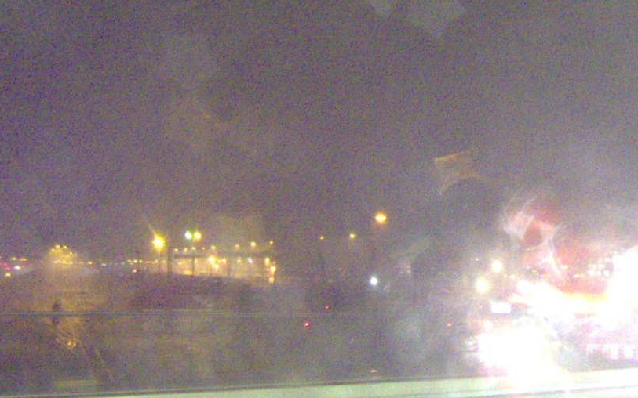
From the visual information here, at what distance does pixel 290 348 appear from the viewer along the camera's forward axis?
359 inches

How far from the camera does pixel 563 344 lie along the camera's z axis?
1163 centimetres

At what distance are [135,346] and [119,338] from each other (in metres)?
0.19

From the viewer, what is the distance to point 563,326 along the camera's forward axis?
11.7m

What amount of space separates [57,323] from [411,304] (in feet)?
14.8

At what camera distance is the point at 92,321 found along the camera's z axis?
27.0 ft

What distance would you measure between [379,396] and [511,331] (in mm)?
5323

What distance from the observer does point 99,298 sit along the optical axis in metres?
8.24

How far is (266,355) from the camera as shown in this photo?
906cm

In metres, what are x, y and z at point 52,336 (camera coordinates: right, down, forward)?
(-2.70, 1.35, 7.90)

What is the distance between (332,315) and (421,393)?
318 centimetres

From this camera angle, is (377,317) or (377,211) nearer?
(377,317)

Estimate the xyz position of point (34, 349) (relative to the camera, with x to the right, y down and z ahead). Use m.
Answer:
(-2.83, 1.45, 7.77)

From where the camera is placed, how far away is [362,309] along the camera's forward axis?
974cm

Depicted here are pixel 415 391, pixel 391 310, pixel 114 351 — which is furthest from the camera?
pixel 391 310

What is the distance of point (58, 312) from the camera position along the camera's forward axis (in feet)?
26.2

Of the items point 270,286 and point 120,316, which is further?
point 270,286

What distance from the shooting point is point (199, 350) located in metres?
8.72

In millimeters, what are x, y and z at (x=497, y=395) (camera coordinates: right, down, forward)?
(1650, 1729, 6915)

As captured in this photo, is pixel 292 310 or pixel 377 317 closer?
pixel 292 310

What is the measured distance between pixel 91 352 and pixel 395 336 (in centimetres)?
394

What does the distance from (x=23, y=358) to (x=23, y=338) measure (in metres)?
0.19

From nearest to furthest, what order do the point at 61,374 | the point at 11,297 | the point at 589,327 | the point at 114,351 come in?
the point at 11,297 → the point at 114,351 → the point at 61,374 → the point at 589,327
